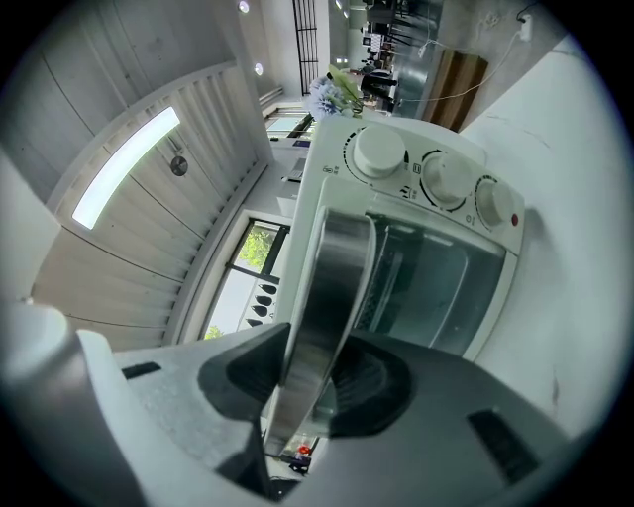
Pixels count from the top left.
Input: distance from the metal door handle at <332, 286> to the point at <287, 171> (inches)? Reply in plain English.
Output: Somewhere around 122.1 in.
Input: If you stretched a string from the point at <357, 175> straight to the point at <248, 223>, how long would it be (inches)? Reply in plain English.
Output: My estimate is 112.4 in.
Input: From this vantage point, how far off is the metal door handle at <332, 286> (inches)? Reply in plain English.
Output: Approximately 2.4 in.
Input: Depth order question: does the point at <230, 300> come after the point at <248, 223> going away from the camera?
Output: no
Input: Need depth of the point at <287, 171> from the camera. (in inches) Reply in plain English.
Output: Somewhere near 105.6 in.
